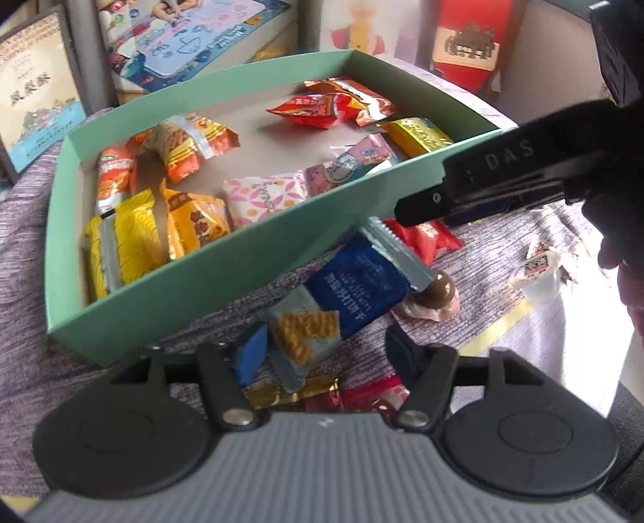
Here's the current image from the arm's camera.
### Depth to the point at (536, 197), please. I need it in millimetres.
134 mm.

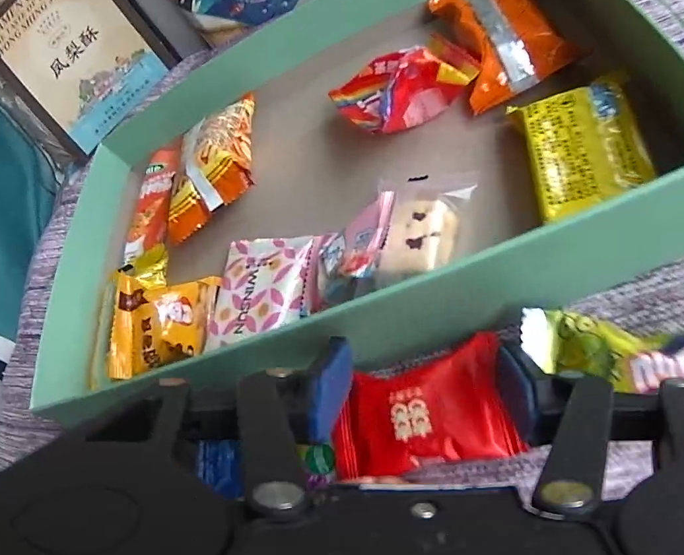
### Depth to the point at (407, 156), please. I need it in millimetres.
254 mm.

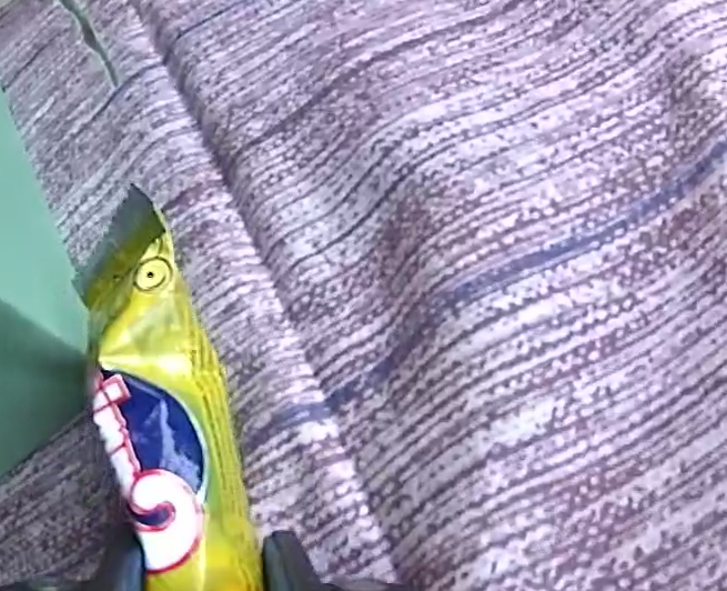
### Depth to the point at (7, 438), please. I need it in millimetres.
211 mm.

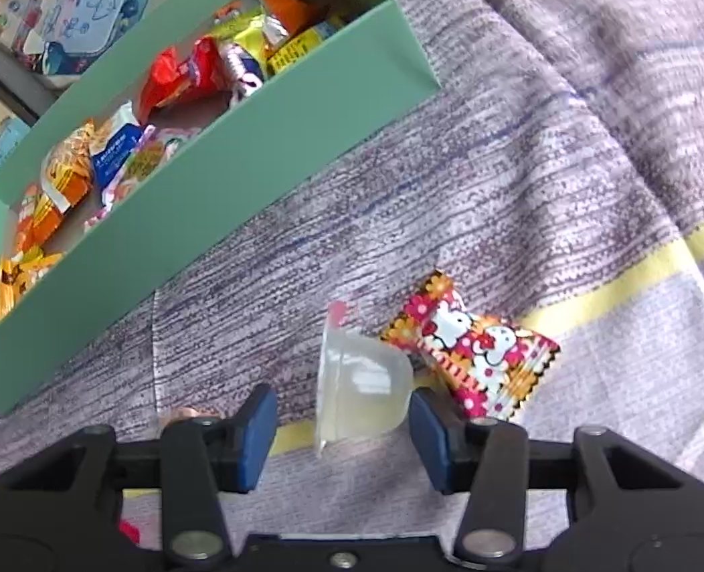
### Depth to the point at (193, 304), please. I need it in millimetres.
245 mm.

